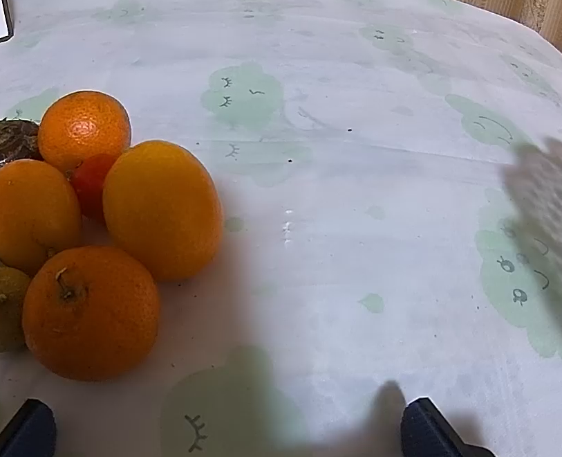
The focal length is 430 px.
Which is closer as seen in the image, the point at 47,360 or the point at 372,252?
the point at 47,360

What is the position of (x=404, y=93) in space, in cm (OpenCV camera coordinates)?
(7.7, -8.4, 24.6)

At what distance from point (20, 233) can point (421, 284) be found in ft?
0.452

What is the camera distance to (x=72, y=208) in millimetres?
130

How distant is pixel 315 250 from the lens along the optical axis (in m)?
0.152

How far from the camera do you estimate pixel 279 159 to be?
186 millimetres

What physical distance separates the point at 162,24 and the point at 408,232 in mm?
254

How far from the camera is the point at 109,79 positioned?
23.3cm

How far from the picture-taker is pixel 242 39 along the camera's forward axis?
280 mm

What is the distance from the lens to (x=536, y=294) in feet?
0.487

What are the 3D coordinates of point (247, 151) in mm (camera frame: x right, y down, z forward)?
(-14, -35, 189)

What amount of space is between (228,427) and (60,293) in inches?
2.25

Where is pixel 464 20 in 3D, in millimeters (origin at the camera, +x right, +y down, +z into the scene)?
(201, -227, 388)

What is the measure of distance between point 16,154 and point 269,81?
143mm

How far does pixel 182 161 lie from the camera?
0.411 feet

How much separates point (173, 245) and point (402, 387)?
0.265 feet

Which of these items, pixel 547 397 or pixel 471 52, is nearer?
pixel 547 397

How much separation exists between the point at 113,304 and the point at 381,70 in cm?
23.6

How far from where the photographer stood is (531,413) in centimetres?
11.4

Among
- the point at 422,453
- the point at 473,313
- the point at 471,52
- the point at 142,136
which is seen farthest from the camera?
the point at 471,52

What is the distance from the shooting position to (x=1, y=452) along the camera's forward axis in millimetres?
66

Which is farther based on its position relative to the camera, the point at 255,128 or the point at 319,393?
the point at 255,128

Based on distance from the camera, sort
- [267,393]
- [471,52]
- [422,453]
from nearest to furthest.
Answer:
[422,453]
[267,393]
[471,52]
